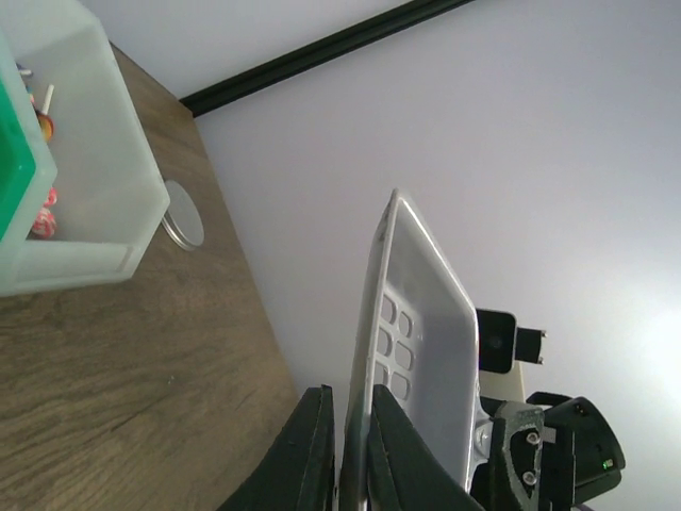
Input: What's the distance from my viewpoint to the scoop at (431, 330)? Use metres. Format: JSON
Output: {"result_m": 0.163}
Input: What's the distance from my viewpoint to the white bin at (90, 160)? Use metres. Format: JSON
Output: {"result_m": 0.275}
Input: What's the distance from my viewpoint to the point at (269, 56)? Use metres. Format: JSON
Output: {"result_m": 0.721}
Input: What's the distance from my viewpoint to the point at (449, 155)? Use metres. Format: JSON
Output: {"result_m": 0.726}
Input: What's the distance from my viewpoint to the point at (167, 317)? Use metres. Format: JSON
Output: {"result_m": 0.387}
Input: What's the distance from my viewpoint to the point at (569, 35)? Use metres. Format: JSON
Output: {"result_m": 0.718}
